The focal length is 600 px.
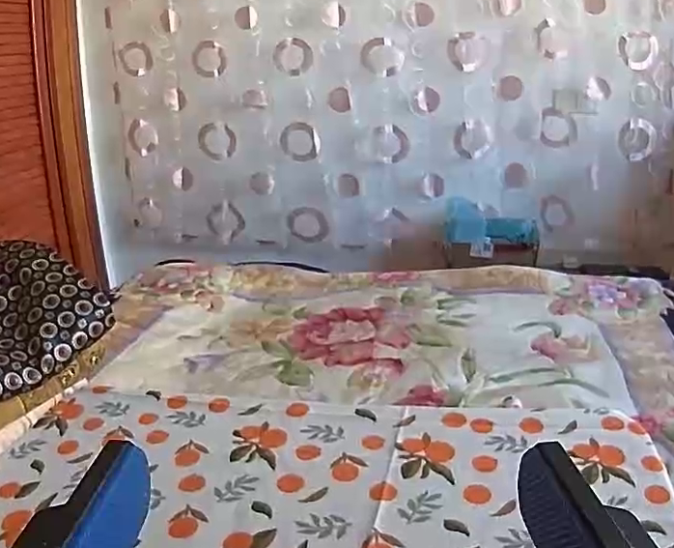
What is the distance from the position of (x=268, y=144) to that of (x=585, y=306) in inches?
55.29

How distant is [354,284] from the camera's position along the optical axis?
1490 mm

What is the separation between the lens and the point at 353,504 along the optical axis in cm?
42.2

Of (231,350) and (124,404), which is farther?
(231,350)

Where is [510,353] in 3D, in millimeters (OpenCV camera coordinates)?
(341, 155, 1131)

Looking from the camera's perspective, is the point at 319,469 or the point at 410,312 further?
the point at 410,312

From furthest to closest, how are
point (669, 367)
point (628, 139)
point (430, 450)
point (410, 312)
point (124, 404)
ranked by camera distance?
1. point (628, 139)
2. point (410, 312)
3. point (669, 367)
4. point (124, 404)
5. point (430, 450)

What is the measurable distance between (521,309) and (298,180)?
122.5cm

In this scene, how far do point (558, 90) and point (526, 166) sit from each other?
1.041ft

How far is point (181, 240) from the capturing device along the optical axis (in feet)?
8.103

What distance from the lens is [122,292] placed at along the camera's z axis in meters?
1.408

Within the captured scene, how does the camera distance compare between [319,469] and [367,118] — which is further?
[367,118]

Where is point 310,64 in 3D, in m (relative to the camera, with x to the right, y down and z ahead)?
(-0.099, -0.789, 2.146)

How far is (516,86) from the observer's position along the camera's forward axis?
205.2cm

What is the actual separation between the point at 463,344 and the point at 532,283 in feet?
1.298

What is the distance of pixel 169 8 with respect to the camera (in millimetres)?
2139

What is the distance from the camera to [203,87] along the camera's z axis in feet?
7.329

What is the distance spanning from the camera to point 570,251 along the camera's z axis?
2195mm

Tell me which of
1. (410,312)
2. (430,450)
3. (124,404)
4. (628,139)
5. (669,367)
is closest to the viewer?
(430,450)

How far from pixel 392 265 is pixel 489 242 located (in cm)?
43.3

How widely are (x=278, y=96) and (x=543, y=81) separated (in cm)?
99.8

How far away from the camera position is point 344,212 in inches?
91.29

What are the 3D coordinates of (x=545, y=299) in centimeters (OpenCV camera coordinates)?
(49.7, 5.8, 136.4)
